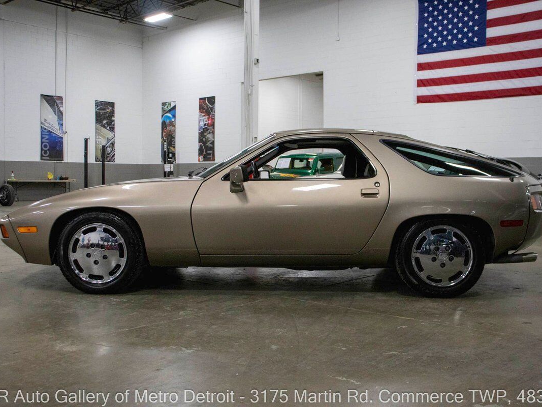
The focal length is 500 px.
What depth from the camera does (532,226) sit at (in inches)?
153

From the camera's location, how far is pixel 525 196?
3.90 meters

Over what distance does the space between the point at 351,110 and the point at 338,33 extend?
2307 millimetres

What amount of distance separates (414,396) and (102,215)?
2.73 metres

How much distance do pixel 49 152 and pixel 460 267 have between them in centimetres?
1709

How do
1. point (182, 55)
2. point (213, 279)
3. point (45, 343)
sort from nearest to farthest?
point (45, 343) < point (213, 279) < point (182, 55)

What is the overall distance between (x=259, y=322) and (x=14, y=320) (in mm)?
1639

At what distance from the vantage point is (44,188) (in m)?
18.2

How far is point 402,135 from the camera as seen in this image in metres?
4.25

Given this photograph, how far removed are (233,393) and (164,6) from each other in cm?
1768

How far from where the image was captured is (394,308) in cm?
372

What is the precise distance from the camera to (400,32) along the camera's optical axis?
13.4 metres

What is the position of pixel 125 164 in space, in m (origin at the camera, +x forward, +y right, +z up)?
(20.29, -5.84, 1.58)

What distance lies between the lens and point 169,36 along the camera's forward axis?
775 inches

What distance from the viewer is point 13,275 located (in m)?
4.91

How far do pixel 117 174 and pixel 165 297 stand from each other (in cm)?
1688

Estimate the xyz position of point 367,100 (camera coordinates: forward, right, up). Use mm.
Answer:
(14123, 2694, 2887)

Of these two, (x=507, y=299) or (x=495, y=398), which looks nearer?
(x=495, y=398)

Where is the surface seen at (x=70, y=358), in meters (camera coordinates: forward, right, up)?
(2.67, -1.06, -0.82)

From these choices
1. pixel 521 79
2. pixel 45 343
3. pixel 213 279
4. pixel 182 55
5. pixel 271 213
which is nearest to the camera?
pixel 45 343

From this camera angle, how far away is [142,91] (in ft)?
68.1

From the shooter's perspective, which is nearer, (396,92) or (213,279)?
(213,279)

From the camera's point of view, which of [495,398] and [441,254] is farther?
[441,254]
